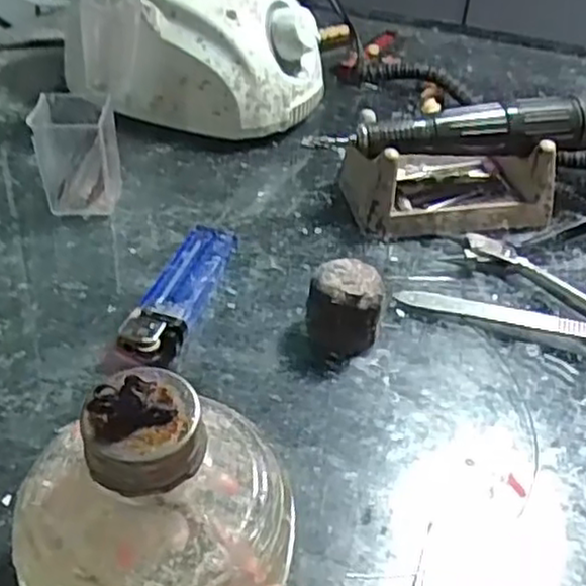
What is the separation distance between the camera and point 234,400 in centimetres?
28.0

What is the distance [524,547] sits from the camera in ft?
0.782

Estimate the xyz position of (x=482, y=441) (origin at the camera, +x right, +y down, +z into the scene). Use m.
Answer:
(0.070, 0.054, 0.269)

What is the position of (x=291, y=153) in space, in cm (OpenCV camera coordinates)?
(-0.1, -8.3, 43.0)

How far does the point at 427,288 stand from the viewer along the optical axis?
0.335 metres

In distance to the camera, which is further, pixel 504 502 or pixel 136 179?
pixel 136 179

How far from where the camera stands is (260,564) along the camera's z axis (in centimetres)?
18.5

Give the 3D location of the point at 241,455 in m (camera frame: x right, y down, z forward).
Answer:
(-0.014, 0.045, 0.201)

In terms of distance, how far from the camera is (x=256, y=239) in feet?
1.173

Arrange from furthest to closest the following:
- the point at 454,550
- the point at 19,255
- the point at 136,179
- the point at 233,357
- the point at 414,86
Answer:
1. the point at 414,86
2. the point at 136,179
3. the point at 19,255
4. the point at 233,357
5. the point at 454,550

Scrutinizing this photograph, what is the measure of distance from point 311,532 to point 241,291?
12.2cm

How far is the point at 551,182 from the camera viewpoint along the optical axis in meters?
0.366

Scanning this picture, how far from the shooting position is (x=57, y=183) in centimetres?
35.7

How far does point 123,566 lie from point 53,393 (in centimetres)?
11.7

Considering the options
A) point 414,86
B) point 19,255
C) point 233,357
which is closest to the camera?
point 233,357

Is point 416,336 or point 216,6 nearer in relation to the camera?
point 416,336

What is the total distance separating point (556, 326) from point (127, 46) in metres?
0.266

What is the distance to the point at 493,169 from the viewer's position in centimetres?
40.0

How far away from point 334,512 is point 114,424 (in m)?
0.101

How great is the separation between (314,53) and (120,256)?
7.15 inches

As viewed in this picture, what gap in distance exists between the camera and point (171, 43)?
401 millimetres

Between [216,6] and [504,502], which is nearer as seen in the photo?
[504,502]

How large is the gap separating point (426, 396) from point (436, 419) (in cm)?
1.2
